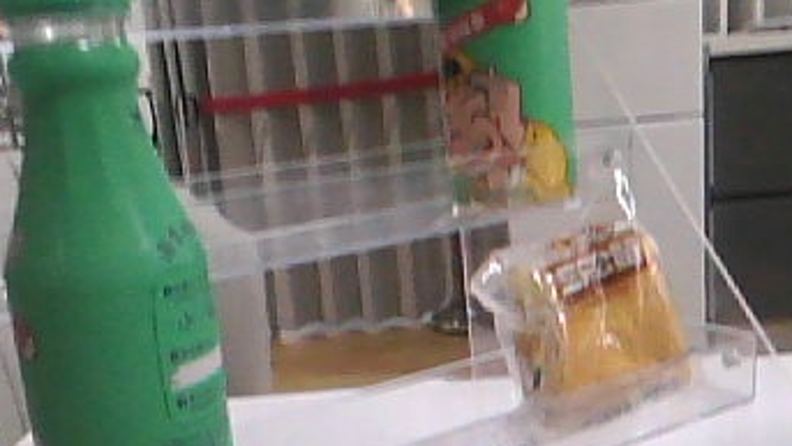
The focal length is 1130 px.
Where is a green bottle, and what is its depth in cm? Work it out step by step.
Location: (107, 259)
Endpoints: (8, 294), (205, 260)
Span in the image = √((205 − 8)² + (294 − 260)²) = 200 px
Actual span ≈ 6.3 cm
Depth = focal length × actual span ÷ span in the image = 1130 × 6.3 ÷ 200 = 35.6 cm
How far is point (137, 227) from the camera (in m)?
0.360
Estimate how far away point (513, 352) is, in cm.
53.2
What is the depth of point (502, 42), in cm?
52.3
